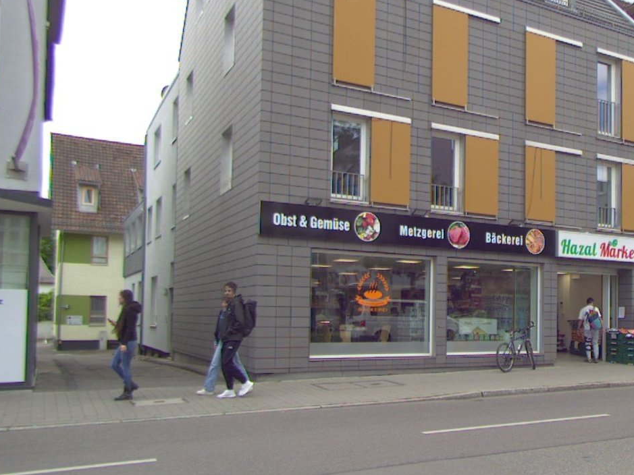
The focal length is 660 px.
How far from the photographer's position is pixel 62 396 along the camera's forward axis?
37.5ft

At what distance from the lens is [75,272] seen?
42660 mm

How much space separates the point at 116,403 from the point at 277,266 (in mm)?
4135

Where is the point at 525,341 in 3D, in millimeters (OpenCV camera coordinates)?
(4984, 2395, 15313)

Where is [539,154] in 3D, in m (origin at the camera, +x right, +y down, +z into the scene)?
(5.62, -2.06, 16.36)

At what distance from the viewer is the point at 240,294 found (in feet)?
38.7

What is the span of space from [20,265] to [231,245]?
409 centimetres

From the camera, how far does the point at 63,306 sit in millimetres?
42306

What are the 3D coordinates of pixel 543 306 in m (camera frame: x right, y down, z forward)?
(5.72, 1.66, 16.11)

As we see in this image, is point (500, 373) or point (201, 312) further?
point (201, 312)

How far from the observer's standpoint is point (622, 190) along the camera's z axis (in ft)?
56.7

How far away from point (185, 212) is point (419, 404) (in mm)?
12155

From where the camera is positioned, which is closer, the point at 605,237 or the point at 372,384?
the point at 372,384

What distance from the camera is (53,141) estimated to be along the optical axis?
1882 inches

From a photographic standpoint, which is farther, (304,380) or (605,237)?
(605,237)

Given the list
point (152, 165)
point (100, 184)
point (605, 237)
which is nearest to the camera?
point (605, 237)

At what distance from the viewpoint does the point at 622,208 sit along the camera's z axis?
17.3 metres

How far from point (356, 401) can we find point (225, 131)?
8583 mm

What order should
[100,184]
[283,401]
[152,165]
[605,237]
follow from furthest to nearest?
[100,184]
[152,165]
[605,237]
[283,401]

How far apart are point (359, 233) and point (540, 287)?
5.15 m

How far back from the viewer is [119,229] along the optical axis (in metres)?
42.9

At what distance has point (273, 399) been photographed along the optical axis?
35.4 ft

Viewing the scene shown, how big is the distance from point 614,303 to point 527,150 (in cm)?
519
